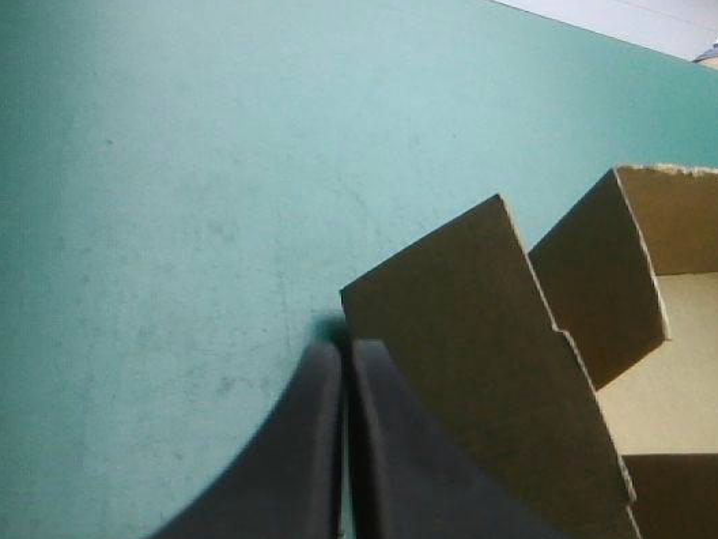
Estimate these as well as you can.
Please compare the spot at pixel (419, 496) and the spot at pixel (67, 237) and say which is nearer to the camera. Answer in JSON.
Answer: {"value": "spot at pixel (419, 496)"}
Is the spot at pixel (445, 271) or the spot at pixel (283, 85) the nearer one? Answer in JSON.
Answer: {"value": "spot at pixel (445, 271)"}
Measure the spot at pixel (419, 496) to the spot at pixel (67, 237), straight line. I need it in meters. Answer in JSON.
Answer: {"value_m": 0.274}
